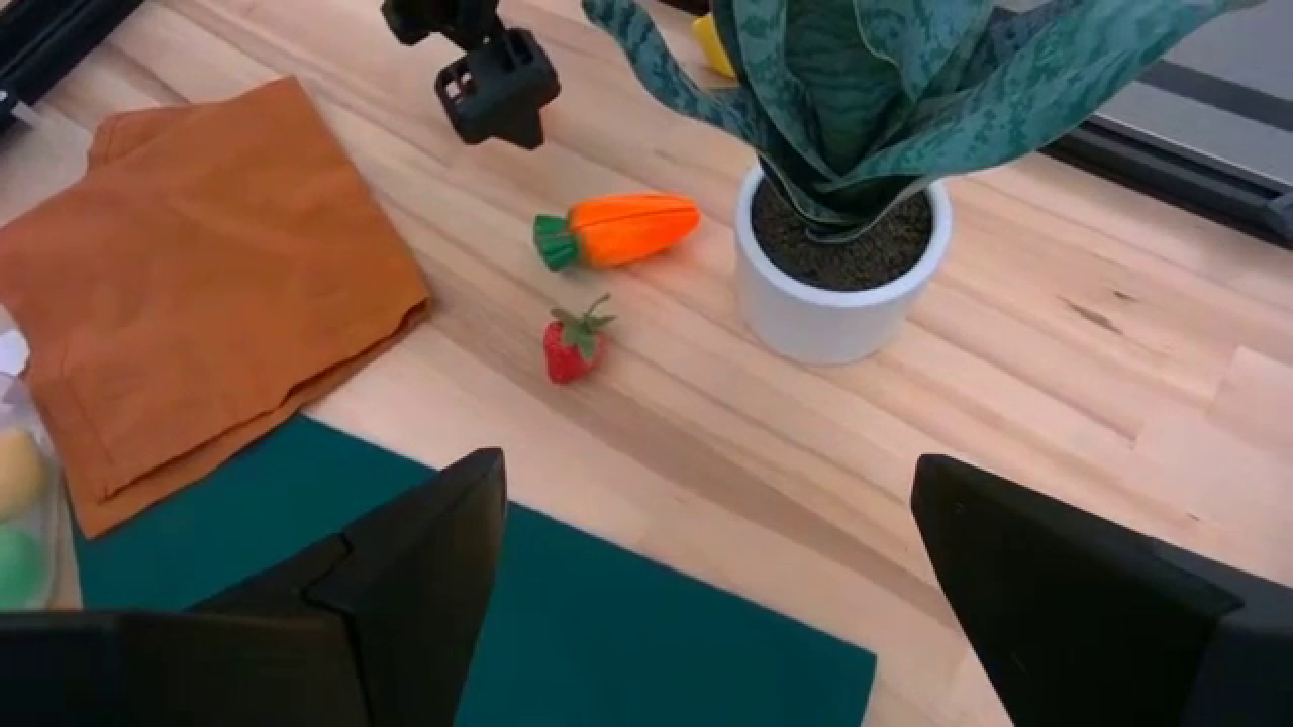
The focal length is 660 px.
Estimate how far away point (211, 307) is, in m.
0.404
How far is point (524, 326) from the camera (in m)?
0.382
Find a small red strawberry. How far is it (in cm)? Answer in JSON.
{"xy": [572, 336], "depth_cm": 34.3}
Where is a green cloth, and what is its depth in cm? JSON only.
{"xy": [621, 647], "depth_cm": 31.0}
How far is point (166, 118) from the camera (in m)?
0.464
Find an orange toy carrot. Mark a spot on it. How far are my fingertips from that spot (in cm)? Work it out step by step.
Where the fingertips would meet: at (705, 480), depth ~ 10.9 cm
Orange toy carrot: at (617, 229), depth ~ 35.9 cm
Ahead = object depth - fingertip depth = 35.9 - 10.9 = 25.0 cm
Right of the fingertips ~ -2.4 cm
Down from the fingertips ~ -9.5 cm
Distance = sqrt(ahead**2 + right**2 + down**2) = sqrt(25.0**2 + (-2.4)**2 + (-9.5)**2) = 26.9 cm
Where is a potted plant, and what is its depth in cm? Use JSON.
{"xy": [900, 91], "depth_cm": 21.8}
